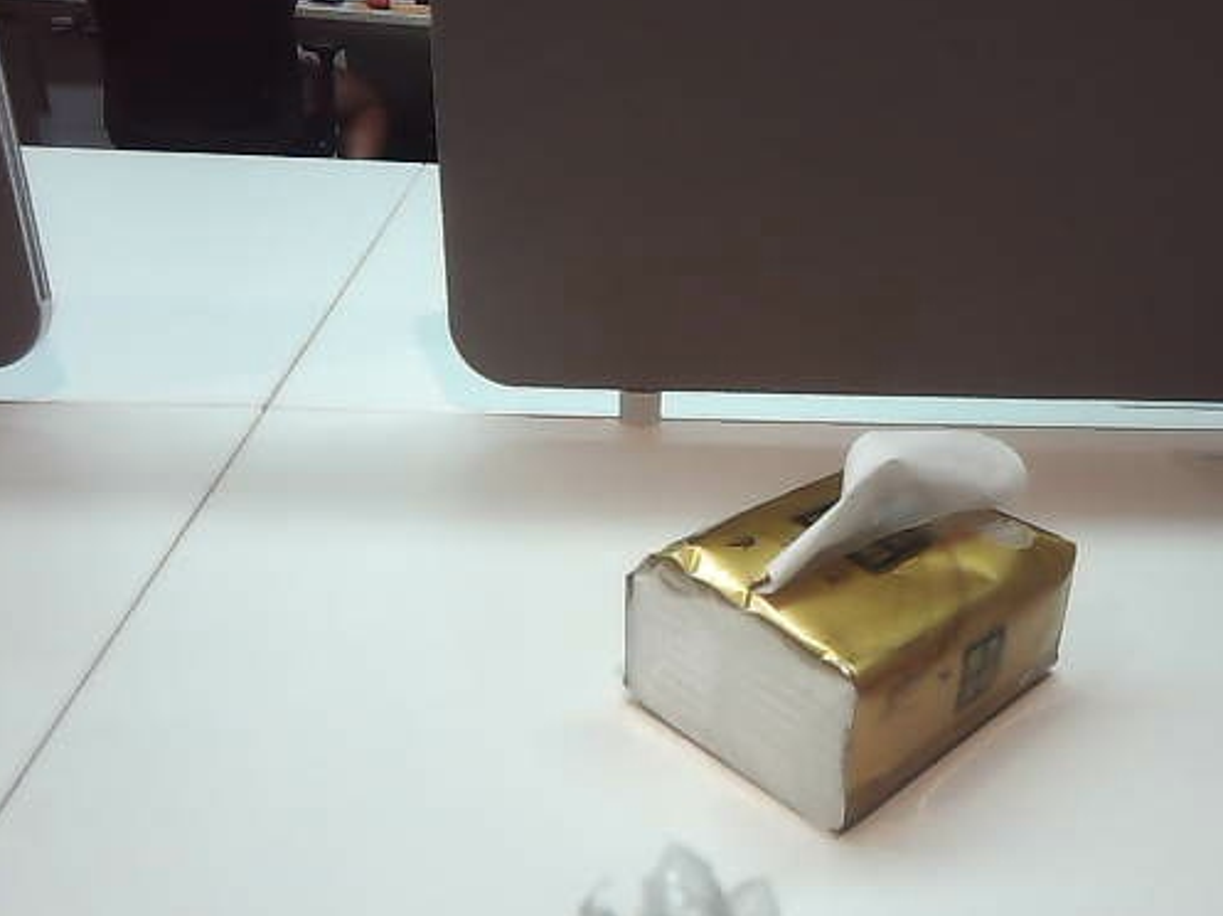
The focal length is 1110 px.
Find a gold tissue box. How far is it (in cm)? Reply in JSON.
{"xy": [828, 685], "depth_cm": 32.7}
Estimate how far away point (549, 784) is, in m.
0.356
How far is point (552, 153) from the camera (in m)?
0.542
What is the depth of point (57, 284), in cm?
77.1
